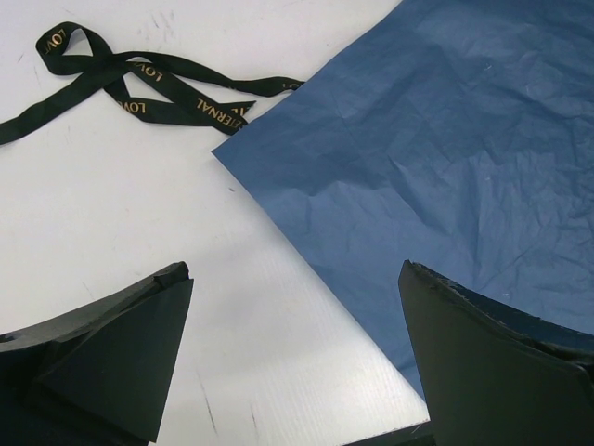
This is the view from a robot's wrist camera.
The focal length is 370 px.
L/R offset to the dark blue sheet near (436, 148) from the tips?
A: 14 centimeters to the left B: 14 centimeters to the right
Answer: B
I need the distance from the fingertips to the black ribbon.
A: 37 centimeters B: 18 centimeters
Answer: A
Tell me the distance from the viewpoint to the dark blue sheet.
A: 36 centimeters B: 62 centimeters C: 107 centimeters
Answer: A
